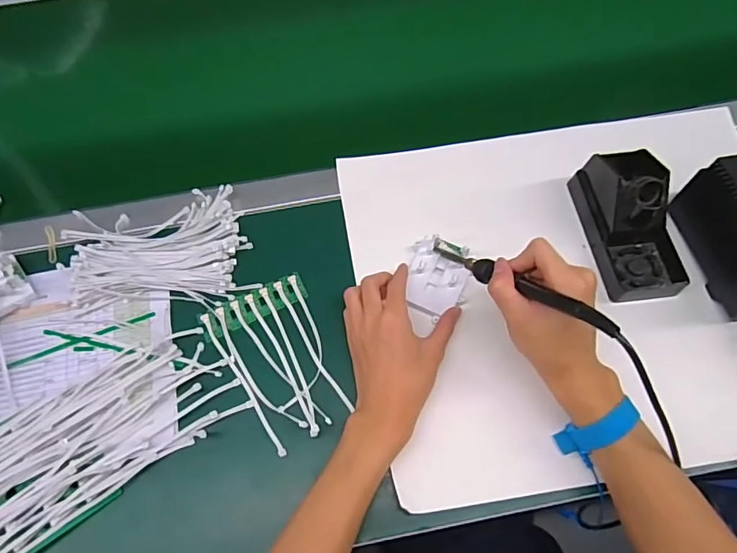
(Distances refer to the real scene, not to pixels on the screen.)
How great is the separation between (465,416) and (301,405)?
0.152 m

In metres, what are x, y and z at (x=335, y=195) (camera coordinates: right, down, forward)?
(-0.039, -0.093, 0.555)

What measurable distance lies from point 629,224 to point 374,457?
0.345 meters

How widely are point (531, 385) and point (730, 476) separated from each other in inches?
24.02

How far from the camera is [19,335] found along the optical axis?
18.65 inches

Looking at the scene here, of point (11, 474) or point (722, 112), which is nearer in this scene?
point (11, 474)

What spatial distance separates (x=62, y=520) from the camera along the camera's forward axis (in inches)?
15.88

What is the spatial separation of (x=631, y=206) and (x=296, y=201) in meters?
0.348

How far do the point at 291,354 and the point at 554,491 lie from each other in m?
0.264

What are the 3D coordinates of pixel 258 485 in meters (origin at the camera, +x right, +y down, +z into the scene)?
(-0.099, 0.187, 0.431)

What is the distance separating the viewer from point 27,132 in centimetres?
92.6

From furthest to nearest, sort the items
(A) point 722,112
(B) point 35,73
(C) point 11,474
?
(B) point 35,73, (A) point 722,112, (C) point 11,474

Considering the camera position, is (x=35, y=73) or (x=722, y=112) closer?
(x=722, y=112)

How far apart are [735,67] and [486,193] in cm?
149.8

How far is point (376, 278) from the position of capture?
0.478 meters

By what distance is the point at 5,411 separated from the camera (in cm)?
44.4

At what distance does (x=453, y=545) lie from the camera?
65.3 centimetres

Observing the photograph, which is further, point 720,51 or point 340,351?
point 720,51

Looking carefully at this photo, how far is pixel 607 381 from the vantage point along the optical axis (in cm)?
40.6

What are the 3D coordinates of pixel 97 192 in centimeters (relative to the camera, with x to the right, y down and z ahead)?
(-61.9, -19.2, 108.2)

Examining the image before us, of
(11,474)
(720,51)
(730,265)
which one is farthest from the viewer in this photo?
(720,51)

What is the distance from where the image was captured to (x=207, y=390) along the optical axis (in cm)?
45.5

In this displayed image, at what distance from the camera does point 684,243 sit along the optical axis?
20.78 inches
